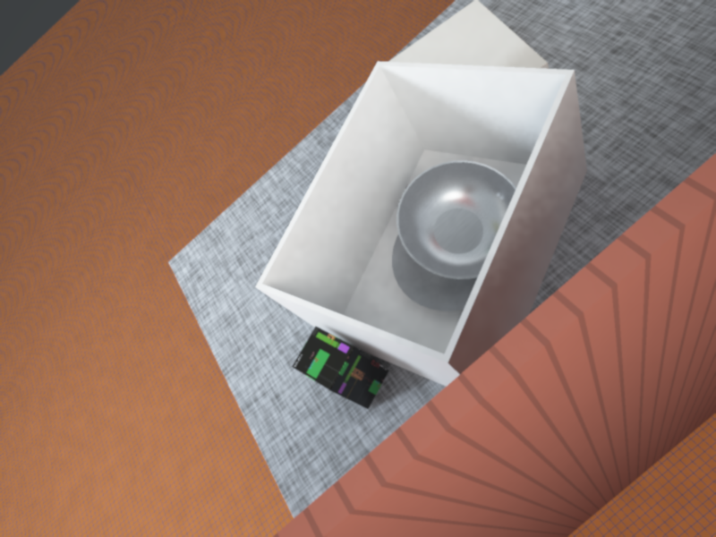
camera-to-bowl at <453, 217> minus camera-to-box at <340, 368> (centimeters)? Just the number. -> 13.9
Quick one: depth of the surface at <137, 244> (centimeters)? Just the number. -> 261.5
how far past the surface at <706, 83> is the surface at <145, 356>, depth-wise
Use centimeters. Just the number. -> 145.2
how far apart the surface at <236, 242> and the box at <340, 368>
Use centimeters. Just the number. -> 48.6
